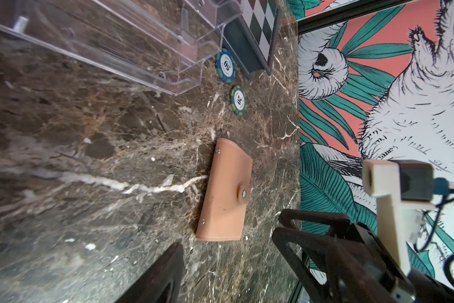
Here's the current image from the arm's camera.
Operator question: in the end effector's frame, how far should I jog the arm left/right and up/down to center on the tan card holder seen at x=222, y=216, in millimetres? left by 32 / down by 71
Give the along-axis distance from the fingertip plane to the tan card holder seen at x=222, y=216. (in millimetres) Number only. 92
